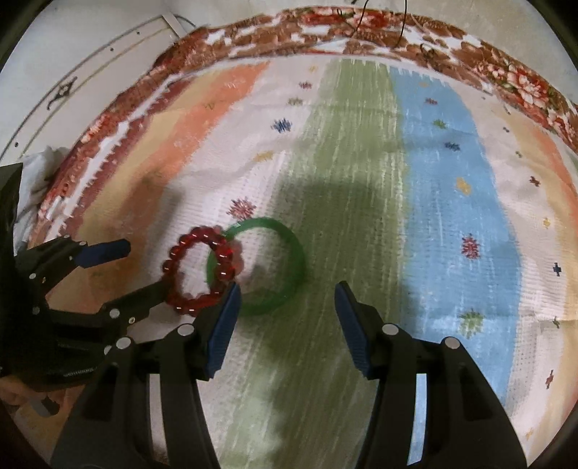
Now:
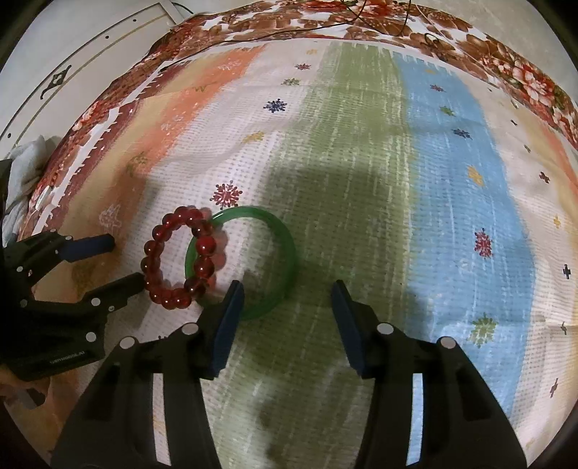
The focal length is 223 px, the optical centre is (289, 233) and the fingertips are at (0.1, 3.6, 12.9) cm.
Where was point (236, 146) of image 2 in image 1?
[248, 164]
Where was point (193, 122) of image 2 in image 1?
[205, 140]
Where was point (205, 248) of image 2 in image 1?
[223, 256]
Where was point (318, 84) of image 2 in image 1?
[320, 103]
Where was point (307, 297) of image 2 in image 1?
[314, 294]
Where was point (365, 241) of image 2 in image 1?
[364, 247]
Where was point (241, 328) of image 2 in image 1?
[255, 324]
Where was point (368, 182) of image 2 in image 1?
[366, 196]
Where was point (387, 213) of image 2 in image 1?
[382, 223]
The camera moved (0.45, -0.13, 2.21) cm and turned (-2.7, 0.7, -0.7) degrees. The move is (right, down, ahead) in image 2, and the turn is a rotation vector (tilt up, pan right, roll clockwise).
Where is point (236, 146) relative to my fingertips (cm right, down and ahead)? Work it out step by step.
In image 1: (248, 164)
Lens distortion: small
Corrected for the turn = (248, 164) rotated by (2.7, -0.7, 0.7) degrees = (245, 152)
Shift in x = 245 - 236 = 9 px, too small to triangulate
Depth ~ 17.7 cm
Right of the camera ~ -4.6 cm
Down from the camera ~ -7.5 cm
From the fingertips = (right, down, depth) - fingertips = (-4.6, -7.5, 17.7) - (0.1, 3.6, 12.9) = (-4.7, -11.1, 4.8) cm
If I closed now, would that point be between the fingertips? no
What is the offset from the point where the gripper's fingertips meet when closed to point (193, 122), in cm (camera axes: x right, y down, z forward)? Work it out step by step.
In image 1: (205, 140)
Lens distortion: too large to triangulate
Depth ~ 20.7 cm
Right of the camera ~ -10.6 cm
Down from the camera ~ -12.2 cm
From the fingertips = (right, down, depth) - fingertips = (-10.6, -12.2, 20.7) - (0.1, 3.6, 12.9) = (-10.7, -15.8, 7.8) cm
If I closed now, would that point be between the fingertips? no
